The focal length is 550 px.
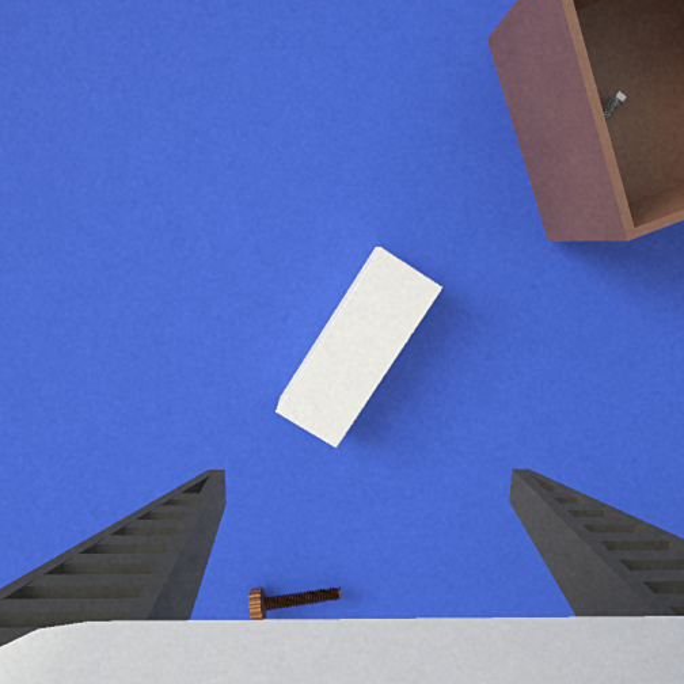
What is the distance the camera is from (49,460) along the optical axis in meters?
0.32

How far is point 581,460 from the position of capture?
1.056ft

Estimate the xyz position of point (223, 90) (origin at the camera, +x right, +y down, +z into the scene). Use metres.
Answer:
(-0.061, -0.128, 0.282)

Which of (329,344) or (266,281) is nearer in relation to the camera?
(329,344)

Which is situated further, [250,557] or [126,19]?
[250,557]

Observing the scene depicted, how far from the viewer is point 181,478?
1.045 feet

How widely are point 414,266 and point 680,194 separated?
128 mm

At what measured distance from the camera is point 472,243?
0.30m

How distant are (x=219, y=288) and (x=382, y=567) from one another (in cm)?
19.2

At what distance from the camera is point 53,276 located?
0.973 feet

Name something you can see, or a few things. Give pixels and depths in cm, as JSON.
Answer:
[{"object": "block", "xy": [357, 346], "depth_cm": 27.7}, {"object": "bolt", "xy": [288, 600], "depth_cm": 32.1}, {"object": "bin", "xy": [630, 56], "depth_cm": 28.0}]

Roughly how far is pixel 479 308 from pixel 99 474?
0.776ft

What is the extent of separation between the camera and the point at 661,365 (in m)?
0.31

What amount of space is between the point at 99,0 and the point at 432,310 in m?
0.23

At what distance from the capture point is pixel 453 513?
0.33m

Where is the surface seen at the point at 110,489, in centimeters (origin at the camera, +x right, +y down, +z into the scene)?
(-13.5, 8.6, 31.9)

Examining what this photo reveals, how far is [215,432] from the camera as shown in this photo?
1.030 ft
